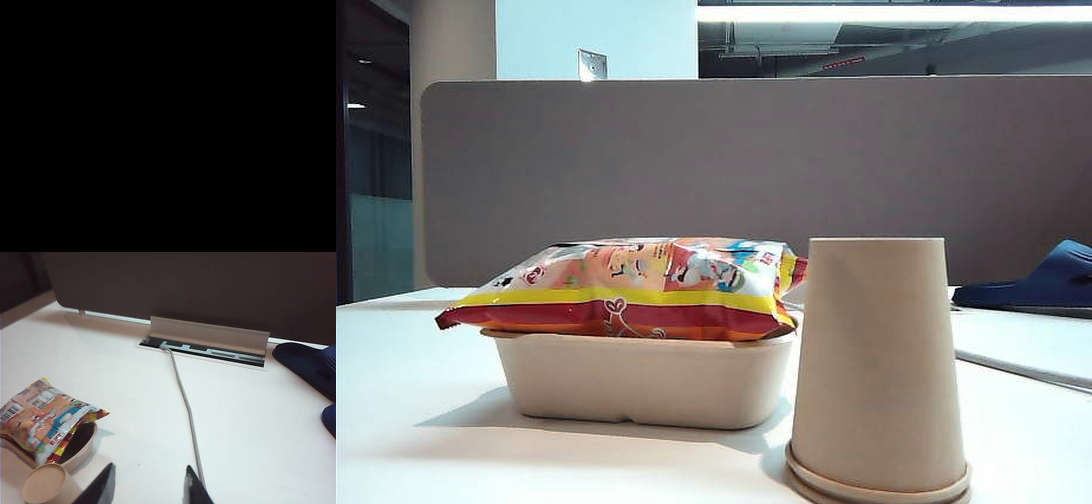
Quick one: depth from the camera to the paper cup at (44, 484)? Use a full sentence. The paper cup at (44, 484) is at a depth of 294 millimetres.
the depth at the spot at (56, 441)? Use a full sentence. From the lens, the spot at (56, 441) is about 356 millimetres away.
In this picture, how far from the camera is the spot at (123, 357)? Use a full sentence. From the lens, the spot at (123, 357) is about 691 millimetres away.
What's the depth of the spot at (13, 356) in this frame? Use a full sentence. The camera is separated from the spot at (13, 356) by 709 millimetres.
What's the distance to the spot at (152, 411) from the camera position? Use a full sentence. From the look of it, the spot at (152, 411) is 519 millimetres from the camera.
